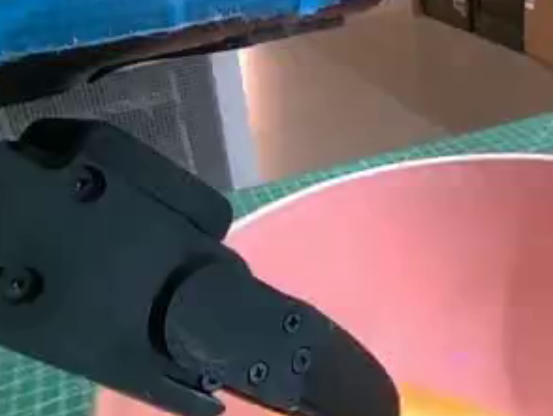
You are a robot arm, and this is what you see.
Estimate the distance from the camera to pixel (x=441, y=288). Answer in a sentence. The depth is 0.268m.
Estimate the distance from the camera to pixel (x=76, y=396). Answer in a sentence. The depth is 0.335m.
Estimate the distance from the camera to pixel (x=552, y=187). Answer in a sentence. The depth is 0.252m.
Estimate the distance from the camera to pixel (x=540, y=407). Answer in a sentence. The depth is 0.257m.
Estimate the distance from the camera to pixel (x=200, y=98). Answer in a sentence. The depth is 1.273m.
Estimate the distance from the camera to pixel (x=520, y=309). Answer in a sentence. The depth is 0.263m.
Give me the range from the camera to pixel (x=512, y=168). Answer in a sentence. Its depth is about 0.257m.
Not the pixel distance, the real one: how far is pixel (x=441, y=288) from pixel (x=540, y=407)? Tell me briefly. roughly 0.053m
